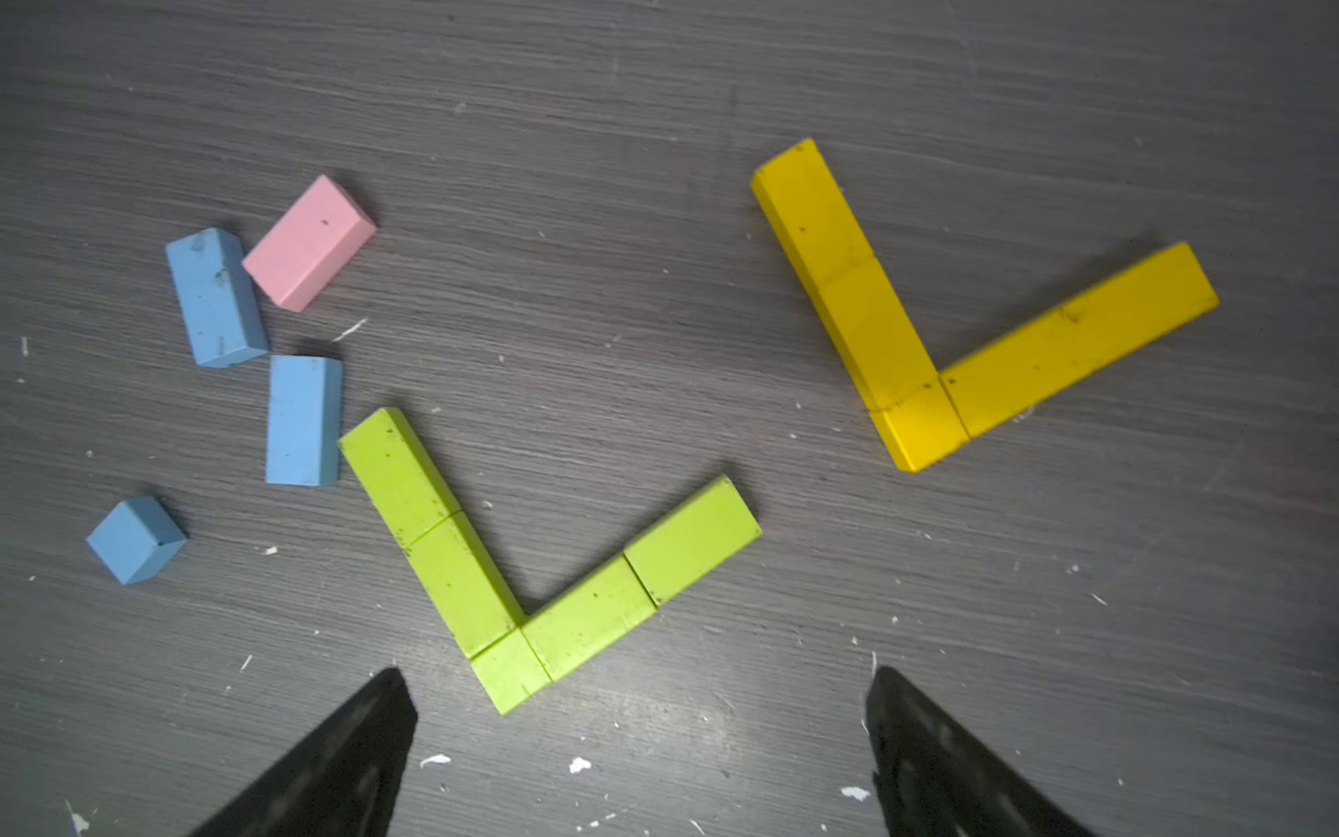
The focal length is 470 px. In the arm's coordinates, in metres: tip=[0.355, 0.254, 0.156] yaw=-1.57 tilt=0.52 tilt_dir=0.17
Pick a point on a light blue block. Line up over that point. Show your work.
Light blue block: pixel (216, 291)
Spot straight below the gripper: (677, 551)
Gap right in the image ≈ -0.234 m
Gap up in the image ≈ 0.116 m
Image right, in the arm's axes = (cos(yaw), sin(yaw)) = (cos(-1.57), sin(-1.57)) = (0.001, -1.000)
Image up, in the arm's axes = (-sin(yaw), cos(yaw)) = (1.000, 0.001)
Move = gap right × image right + gap up × image up = -0.234 × (0.001, -1.000) + 0.116 × (1.000, 0.001) = (0.116, 0.234) m
New position = tip + move = (0.355, 0.254) + (0.116, 0.234) = (0.471, 0.488) m
Distance to move = √(0.116² + 0.234²) = 0.261 m
Lined up before moving (within 0.02 m)? 0.261 ≥ 0.02, so no
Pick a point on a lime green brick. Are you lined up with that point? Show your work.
Lime green brick: pixel (607, 605)
Spot straight below the gripper: (677, 551)
Gap right in the image ≈ -0.033 m
Gap up in the image ≈ -0.025 m
Image right, in the arm's axes = (cos(yaw), sin(yaw)) = (cos(-1.57), sin(-1.57)) = (0.001, -1.000)
Image up, in the arm's axes = (-sin(yaw), cos(yaw)) = (1.000, 0.001)
Move = gap right × image right + gap up × image up = -0.033 × (0.001, -1.000) + (-0.025) × (1.000, 0.001) = (-0.025, 0.033) m
New position = tip + move = (0.355, 0.254) + (-0.025, 0.033) = (0.330, 0.287) m
Distance to move = √((-0.025)² + 0.033²) = 0.041 m
Lined up (within 0.02 m)? 0.041 ≥ 0.02, so no
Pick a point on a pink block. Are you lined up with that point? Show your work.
Pink block: pixel (323, 228)
Spot straight below the gripper: (677, 551)
Gap right in the image ≈ -0.178 m
Gap up in the image ≈ 0.145 m
Image right, in the arm's axes = (cos(yaw), sin(yaw)) = (cos(-1.57), sin(-1.57)) = (0.001, -1.000)
Image up, in the arm's axes = (-sin(yaw), cos(yaw)) = (1.000, 0.001)
Move = gap right × image right + gap up × image up = -0.178 × (0.001, -1.000) + 0.145 × (1.000, 0.001) = (0.145, 0.178) m
New position = tip + move = (0.355, 0.254) + (0.145, 0.178) = (0.500, 0.432) m
Distance to move = √(0.145² + 0.178²) = 0.230 m
Lined up (within 0.02 m)? 0.230 ≥ 0.02, so no
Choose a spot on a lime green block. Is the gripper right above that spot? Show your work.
Lime green block: pixel (708, 527)
Spot straight below the gripper: (677, 551)
Gap right in the image ≈ 0.015 m
Gap up in the image ≈ 0.010 m
Image right, in the arm's axes = (cos(yaw), sin(yaw)) = (cos(-1.57), sin(-1.57)) = (0.001, -1.000)
Image up, in the arm's axes = (-sin(yaw), cos(yaw)) = (1.000, 0.001)
Move = gap right × image right + gap up × image up = 0.015 × (0.001, -1.000) + 0.010 × (1.000, 0.001) = (0.010, -0.015) m
New position = tip + move = (0.355, 0.254) + (0.010, -0.015) = (0.365, 0.239) m
Distance to move = √(0.010² + (-0.015)²) = 0.018 m
Lined up (within 0.02 m)? 0.018 < 0.02, so yes
